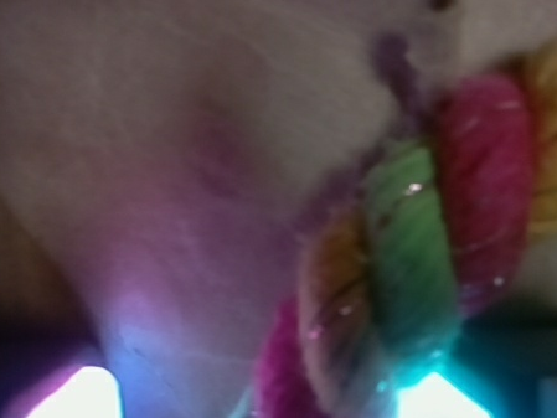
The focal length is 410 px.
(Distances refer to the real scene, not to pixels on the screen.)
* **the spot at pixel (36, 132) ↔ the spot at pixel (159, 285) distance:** 1.5 inches
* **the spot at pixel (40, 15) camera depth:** 2.7 inches
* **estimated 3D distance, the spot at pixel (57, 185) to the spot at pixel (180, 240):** 1.0 inches
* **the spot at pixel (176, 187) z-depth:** 3.0 inches
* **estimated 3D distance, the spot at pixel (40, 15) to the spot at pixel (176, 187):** 1.6 inches
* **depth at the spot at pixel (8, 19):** 2.7 inches
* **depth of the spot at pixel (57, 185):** 2.9 inches
